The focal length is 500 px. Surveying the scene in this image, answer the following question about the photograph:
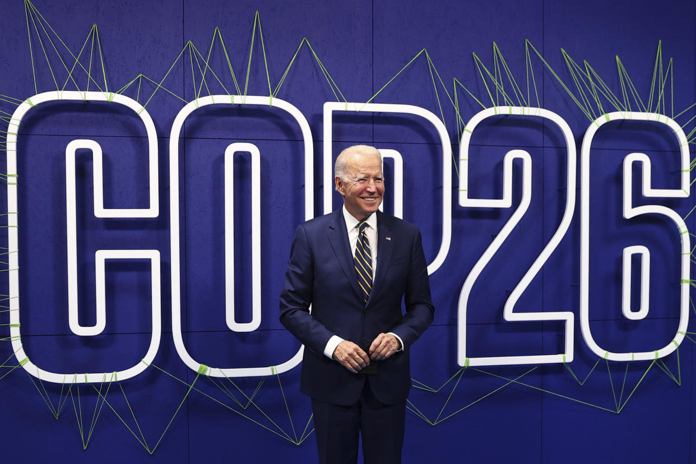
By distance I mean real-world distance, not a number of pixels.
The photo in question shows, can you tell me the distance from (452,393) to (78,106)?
2502 mm

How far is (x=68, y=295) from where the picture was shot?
2512mm

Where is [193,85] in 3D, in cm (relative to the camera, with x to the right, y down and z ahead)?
(-80, -76, 261)

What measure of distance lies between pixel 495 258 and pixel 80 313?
2.23 m

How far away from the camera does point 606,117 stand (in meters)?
2.82

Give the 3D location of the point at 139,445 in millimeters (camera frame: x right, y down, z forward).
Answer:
(-1088, 1114, 2623)

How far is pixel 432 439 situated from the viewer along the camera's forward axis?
2844 mm

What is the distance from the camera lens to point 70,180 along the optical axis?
240 cm

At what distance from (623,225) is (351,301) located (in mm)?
1968

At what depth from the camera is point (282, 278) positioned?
2697mm

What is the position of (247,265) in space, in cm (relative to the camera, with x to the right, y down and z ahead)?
(-53, 18, 267)

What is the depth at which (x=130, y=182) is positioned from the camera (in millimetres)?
2566

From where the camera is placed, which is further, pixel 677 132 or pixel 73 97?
pixel 677 132

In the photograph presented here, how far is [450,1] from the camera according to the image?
282cm

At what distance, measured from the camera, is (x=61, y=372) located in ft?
8.38

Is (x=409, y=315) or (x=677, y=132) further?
(x=677, y=132)

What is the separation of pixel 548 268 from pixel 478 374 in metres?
0.73

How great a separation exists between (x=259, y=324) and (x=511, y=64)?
2.01m

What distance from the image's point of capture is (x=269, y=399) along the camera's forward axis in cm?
270

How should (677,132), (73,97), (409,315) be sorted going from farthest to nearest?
(677,132)
(73,97)
(409,315)

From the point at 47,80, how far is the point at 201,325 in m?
1.45

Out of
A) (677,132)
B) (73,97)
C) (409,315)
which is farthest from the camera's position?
(677,132)
